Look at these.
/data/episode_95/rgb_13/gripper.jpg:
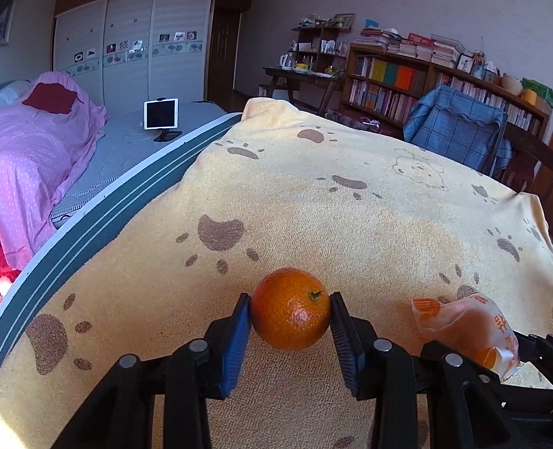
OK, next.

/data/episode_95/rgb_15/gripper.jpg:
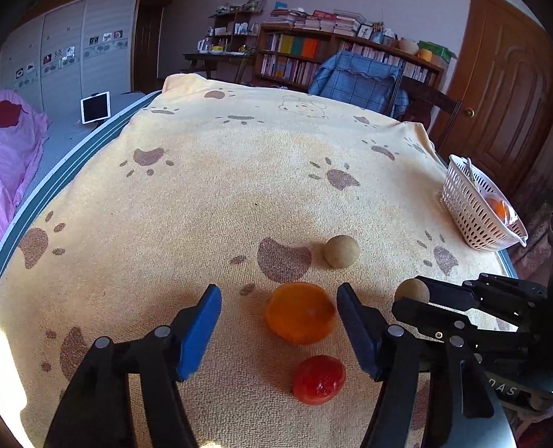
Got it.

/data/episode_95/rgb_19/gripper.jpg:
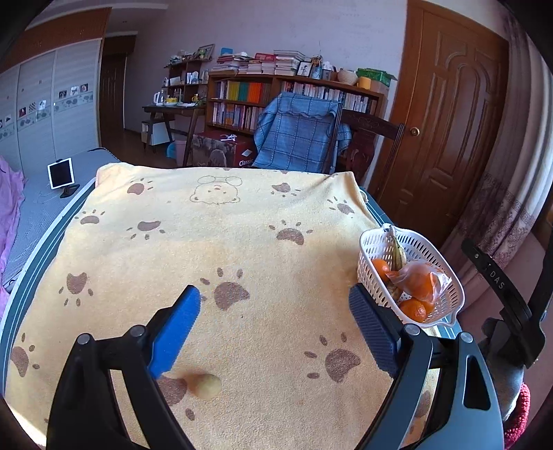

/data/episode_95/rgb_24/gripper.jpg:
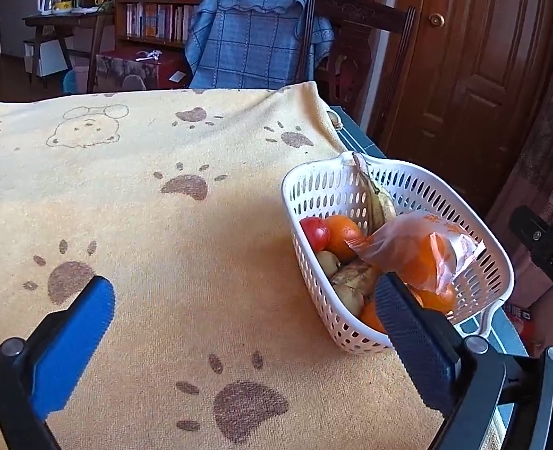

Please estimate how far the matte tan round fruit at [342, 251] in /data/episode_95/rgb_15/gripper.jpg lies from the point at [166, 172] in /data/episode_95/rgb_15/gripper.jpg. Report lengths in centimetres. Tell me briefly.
roughly 19.1 cm
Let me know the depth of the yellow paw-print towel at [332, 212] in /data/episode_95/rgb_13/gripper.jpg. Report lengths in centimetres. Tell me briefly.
Maybe 22.5 cm.
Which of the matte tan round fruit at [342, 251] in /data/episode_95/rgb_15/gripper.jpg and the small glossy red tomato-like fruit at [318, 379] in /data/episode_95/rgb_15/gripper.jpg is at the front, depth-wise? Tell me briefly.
That would be the small glossy red tomato-like fruit.
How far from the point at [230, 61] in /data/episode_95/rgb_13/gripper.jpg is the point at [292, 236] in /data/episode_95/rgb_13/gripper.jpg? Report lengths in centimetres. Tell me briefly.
About 587.8 cm, straight-line.
